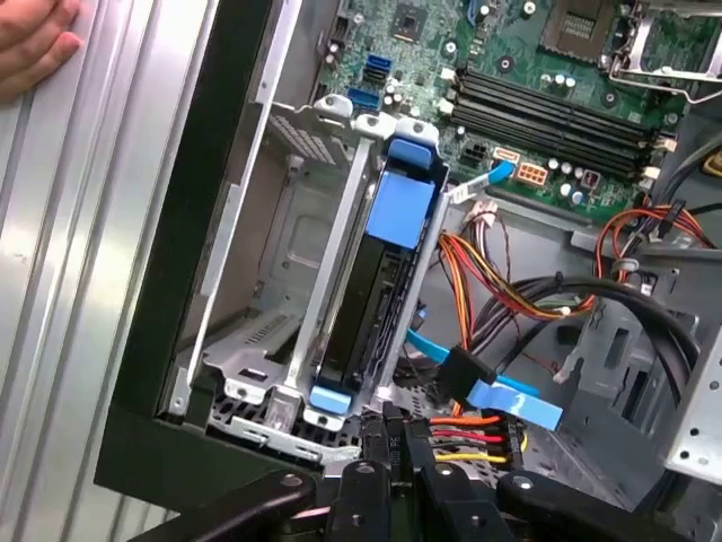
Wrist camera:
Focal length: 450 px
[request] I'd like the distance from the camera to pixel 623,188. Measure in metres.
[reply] Looks like 0.306 metres.
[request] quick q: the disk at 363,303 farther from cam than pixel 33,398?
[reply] no
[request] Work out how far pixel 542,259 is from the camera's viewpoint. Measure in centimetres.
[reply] 32.4 centimetres, roughly.
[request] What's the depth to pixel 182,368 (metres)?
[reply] Depth: 0.178 metres.
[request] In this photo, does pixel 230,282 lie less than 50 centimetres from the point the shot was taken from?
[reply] yes
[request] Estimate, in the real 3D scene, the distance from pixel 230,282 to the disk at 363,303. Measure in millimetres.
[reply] It's about 109 millimetres.
